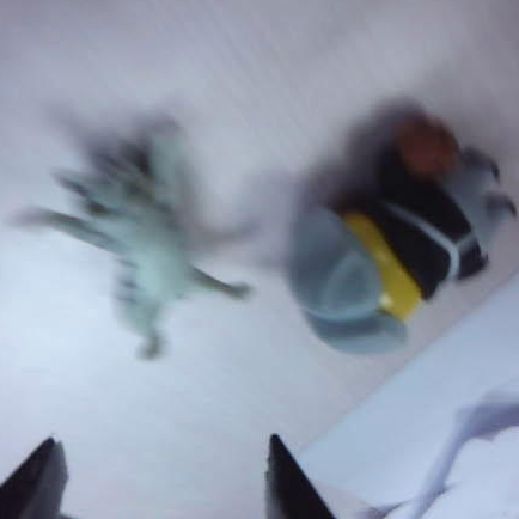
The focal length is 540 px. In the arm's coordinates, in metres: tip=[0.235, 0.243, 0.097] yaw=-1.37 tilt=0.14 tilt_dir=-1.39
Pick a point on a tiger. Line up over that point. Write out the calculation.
Tiger: pixel (135, 226)
Going straight down, the gripper lands at: (161, 277)
Error right in the picture ~ -0.005 m
Error up in the picture ~ 0.014 m
Picture right, in the arm's axes = (cos(yaw), sin(yaw)) = (cos(-1.37), sin(-1.37)) = (0.199, -0.980)
Picture up, in the arm's axes = (-sin(yaw), cos(yaw)) = (0.980, 0.199)
Move = error right * picture right + error up * picture up = -0.005 * (0.199, -0.980) + 0.014 * (0.980, 0.199) = (0.013, 0.008) m
Goal = tip + move = (0.235, 0.243) + (0.013, 0.008) = (0.248, 0.251) m
Length of the move = sqrt(0.013**2 + 0.008**2) = 0.015 m
Lined up before moving (within 0.02 m)? 0.015 < 0.02, so yes
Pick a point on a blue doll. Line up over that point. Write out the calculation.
Blue doll: pixel (392, 250)
Going straight down, the gripper lands at: (161, 277)
Error right in the picture ~ 0.057 m
Error up in the picture ~ 0.008 m
Picture right, in the arm's axes = (cos(yaw), sin(yaw)) = (cos(-1.37), sin(-1.37)) = (0.199, -0.980)
Picture up, in the arm's axes = (-sin(yaw), cos(yaw)) = (0.980, 0.199)
Move = error right * picture right + error up * picture up = 0.057 * (0.199, -0.980) + 0.008 * (0.980, 0.199) = (0.019, -0.054) m
Goal = tip + move = (0.235, 0.243) + (0.019, -0.054) = (0.254, 0.189) m
Length of the move = sqrt(0.019**2 + (-0.054)**2) = 0.057 m
Lined up before moving (within 0.02 m)? 0.057 >= 0.02, so no
